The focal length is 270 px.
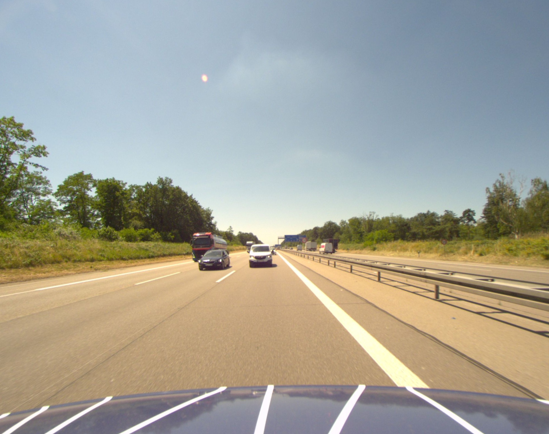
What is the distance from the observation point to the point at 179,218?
238 feet

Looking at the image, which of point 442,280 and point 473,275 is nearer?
point 442,280

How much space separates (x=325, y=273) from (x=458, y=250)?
3045 cm

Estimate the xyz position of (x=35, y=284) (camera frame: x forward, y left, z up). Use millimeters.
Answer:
(14358, 13256, -3757)

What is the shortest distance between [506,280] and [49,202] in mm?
74538

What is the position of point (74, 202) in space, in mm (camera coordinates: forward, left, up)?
(76705, 57088, 3971)

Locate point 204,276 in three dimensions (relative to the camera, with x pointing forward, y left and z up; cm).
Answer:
(1590, 428, -361)

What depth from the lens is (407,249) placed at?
50.5 meters

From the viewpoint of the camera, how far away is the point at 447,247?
40.1 m

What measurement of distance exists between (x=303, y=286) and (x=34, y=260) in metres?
18.7

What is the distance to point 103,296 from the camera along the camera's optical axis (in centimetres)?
958

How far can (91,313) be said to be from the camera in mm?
6976

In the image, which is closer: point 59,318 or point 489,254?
point 59,318

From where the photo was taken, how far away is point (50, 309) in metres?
7.67

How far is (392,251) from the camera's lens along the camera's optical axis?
183 feet

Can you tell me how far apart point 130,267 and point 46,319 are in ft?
68.0

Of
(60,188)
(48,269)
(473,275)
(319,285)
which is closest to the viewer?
(319,285)

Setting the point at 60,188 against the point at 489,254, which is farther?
the point at 60,188

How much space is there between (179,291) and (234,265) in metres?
13.7

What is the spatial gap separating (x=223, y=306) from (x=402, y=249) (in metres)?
52.2

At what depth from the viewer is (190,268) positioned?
2174cm

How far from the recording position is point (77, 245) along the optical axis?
24114 millimetres

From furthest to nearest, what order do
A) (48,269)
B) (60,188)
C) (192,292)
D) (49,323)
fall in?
(60,188)
(48,269)
(192,292)
(49,323)
